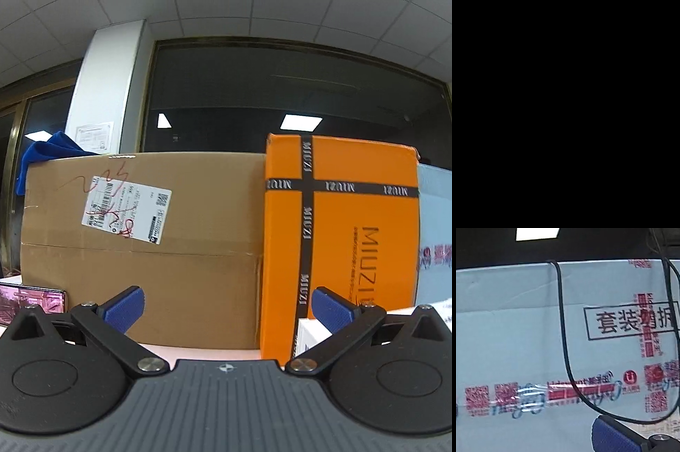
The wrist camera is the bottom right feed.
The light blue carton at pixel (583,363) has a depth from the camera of 33.9 cm.
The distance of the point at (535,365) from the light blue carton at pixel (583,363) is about 5.2 cm.
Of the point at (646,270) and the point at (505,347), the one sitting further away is the point at (646,270).
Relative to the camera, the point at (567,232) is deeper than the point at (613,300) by 318.9 cm.
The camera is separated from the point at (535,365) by 32.4 cm.
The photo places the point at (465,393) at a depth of 29.9 cm.
